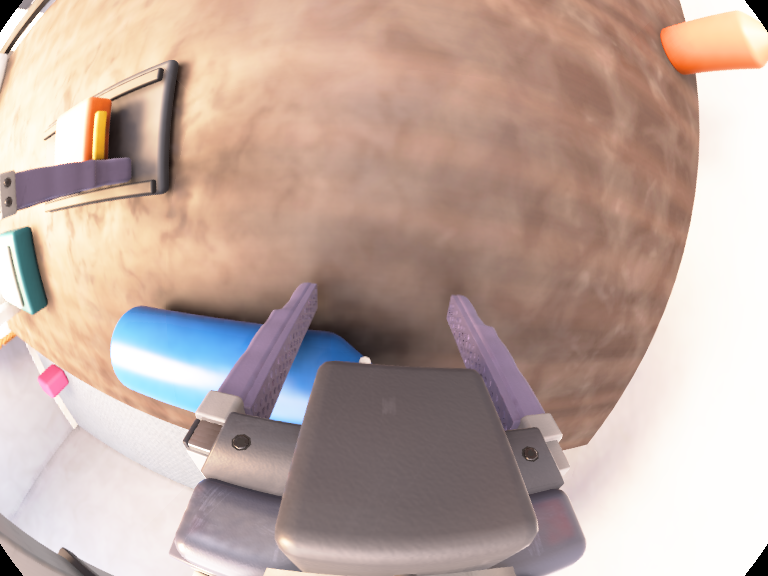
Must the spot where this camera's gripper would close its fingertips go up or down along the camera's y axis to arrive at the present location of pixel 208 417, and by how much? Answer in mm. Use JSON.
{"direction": "down", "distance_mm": 28}

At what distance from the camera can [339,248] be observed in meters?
0.168

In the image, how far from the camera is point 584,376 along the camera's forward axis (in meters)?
0.215

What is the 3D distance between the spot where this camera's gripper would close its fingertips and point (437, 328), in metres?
0.048

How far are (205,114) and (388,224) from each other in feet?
0.474

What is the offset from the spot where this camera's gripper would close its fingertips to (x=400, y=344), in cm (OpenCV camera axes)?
(1.2, 3.2, 2.6)

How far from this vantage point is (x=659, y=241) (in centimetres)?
16.1

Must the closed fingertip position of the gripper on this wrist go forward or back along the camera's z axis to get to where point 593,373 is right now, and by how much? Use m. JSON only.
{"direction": "forward", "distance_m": 0.046}

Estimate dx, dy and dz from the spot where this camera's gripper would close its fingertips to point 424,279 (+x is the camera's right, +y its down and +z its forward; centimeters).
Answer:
(2.6, -1.4, 0.7)

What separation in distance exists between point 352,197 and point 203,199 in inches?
4.05

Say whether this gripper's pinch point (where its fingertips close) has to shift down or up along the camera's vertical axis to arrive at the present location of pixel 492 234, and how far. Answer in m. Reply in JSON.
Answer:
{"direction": "up", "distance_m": 0.042}

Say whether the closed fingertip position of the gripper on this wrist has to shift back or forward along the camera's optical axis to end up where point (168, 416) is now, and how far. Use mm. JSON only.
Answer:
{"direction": "forward", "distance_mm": 75}

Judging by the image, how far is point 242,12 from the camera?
0.101 meters

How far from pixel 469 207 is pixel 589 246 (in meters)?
0.102

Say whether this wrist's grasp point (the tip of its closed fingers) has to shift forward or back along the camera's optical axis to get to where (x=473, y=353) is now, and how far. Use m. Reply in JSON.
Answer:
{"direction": "back", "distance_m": 0.050}

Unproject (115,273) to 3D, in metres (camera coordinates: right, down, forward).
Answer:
(-0.248, -0.013, 0.172)

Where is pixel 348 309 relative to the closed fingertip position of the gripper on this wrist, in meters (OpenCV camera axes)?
(-0.023, 0.006, 0.016)

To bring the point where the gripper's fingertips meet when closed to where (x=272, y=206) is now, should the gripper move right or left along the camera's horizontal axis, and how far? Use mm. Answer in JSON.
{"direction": "left", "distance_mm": 68}

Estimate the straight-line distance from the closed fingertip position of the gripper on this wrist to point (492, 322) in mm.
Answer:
82

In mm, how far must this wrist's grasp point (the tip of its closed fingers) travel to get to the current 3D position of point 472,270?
61
